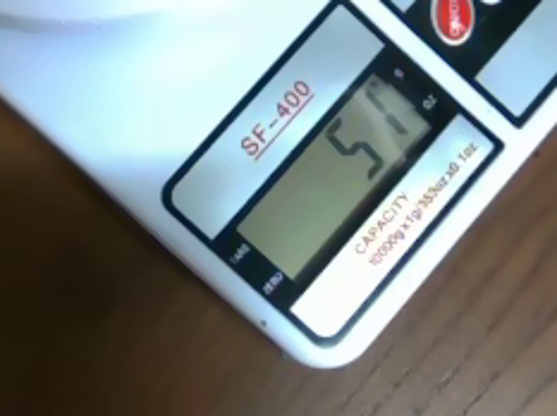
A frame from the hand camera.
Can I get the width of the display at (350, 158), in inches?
approximately 0.7 inches
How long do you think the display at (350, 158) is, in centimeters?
approximately 5.1 centimeters
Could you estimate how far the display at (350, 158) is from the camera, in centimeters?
approximately 18.1 centimeters
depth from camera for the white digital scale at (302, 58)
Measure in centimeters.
approximately 18.3 centimeters
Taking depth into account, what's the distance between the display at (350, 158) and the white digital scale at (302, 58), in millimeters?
approximately 26 millimeters
